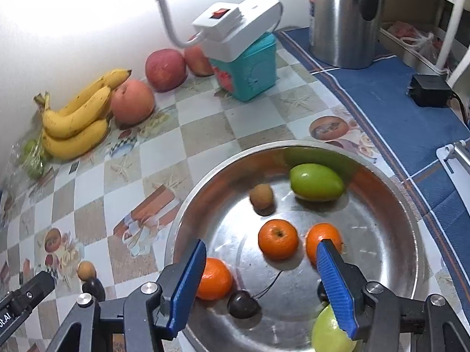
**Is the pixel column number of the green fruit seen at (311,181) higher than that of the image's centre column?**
yes

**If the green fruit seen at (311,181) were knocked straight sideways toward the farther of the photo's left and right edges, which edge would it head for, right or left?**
left

